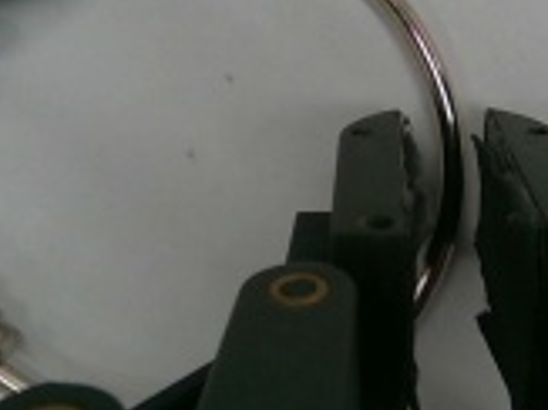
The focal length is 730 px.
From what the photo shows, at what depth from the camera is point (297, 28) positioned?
0.108 metres

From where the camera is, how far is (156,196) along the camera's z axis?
0.118m

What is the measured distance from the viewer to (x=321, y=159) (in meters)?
0.111

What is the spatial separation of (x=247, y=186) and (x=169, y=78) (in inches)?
0.80

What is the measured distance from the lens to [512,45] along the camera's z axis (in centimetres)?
10.2

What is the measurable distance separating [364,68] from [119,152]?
0.133 feet

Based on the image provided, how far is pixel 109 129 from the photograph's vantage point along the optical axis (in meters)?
0.117

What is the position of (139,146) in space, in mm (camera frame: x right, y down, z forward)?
(-20, -9, 117)

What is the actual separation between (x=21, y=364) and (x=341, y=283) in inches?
3.04

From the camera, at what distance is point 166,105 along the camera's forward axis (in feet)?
0.376

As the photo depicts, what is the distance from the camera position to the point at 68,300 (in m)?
0.125

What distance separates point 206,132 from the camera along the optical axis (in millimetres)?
114

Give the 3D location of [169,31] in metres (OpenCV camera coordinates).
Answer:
(-0.015, -0.026, 0.112)

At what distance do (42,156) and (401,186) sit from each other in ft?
0.216

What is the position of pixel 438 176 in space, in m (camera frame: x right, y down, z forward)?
(0.025, -0.004, 0.107)

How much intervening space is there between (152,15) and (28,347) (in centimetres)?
5.8

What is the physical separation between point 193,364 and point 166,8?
0.056m

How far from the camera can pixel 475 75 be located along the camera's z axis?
0.104 meters
